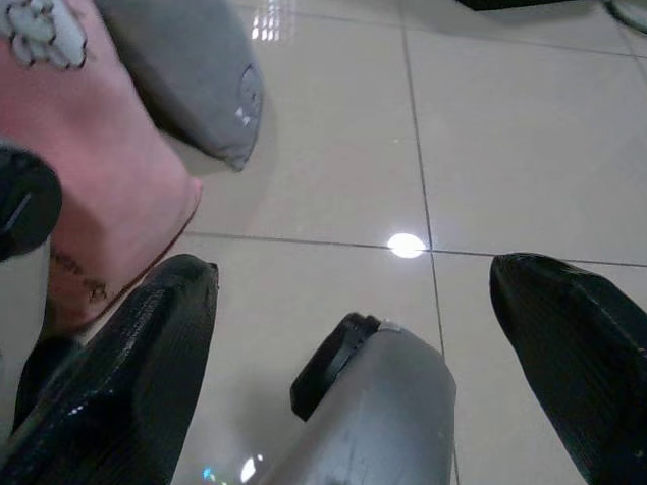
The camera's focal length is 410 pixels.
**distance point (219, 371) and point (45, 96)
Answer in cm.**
The distance is about 32.4 cm.

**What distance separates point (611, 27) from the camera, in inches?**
Roughly 34.6 in from the viewpoint.

